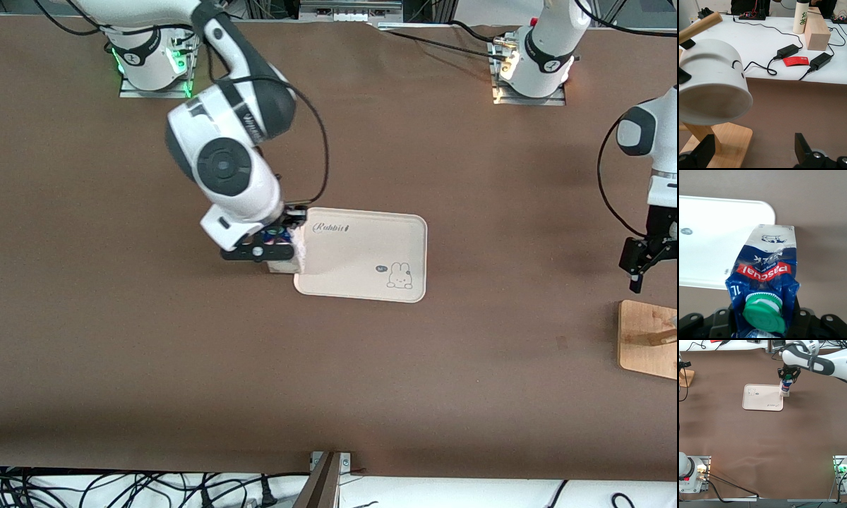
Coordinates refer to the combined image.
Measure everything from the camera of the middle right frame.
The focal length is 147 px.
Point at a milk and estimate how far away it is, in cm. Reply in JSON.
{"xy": [767, 269], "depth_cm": 13.4}
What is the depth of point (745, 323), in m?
0.119
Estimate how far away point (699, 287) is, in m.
0.385
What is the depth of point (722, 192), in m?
0.310
